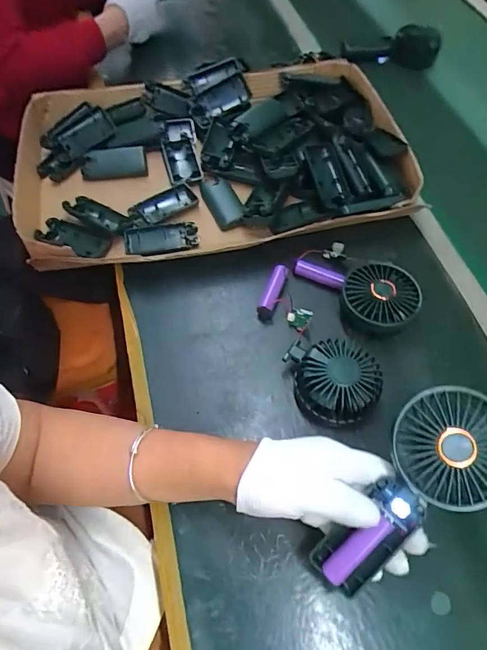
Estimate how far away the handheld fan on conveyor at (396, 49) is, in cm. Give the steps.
Opposite edges: (342, 43), (438, 54)
Physical size ≈ 18.7 cm
Size in pixels = √((438 − 342)² + (54 − 43)²) = 97 px
Focal length ≈ 430 px
Distance from the camera = focal length × physical size ÷ size in pixels = 430 × 18.7 ÷ 97 = 82.9 cm
